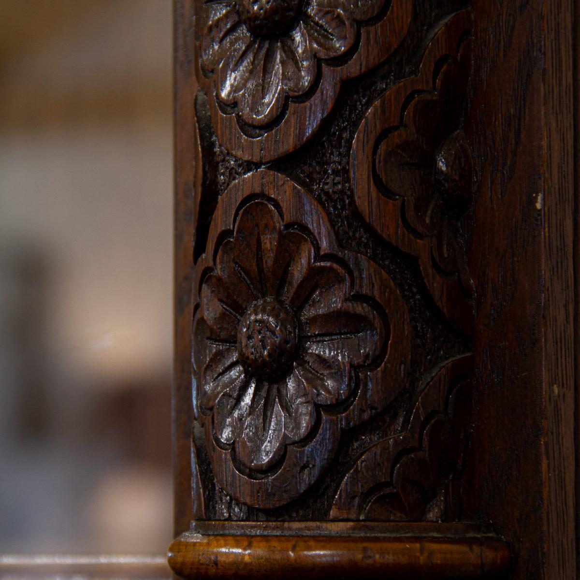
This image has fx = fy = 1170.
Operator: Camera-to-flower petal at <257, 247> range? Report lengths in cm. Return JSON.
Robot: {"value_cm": 26.4}
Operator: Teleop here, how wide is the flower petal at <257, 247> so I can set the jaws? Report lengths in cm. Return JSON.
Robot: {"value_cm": 1.0}
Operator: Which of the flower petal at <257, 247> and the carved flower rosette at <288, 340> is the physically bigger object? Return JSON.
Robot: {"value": "carved flower rosette"}
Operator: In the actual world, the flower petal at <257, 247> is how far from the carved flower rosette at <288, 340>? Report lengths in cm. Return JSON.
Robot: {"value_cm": 2.3}
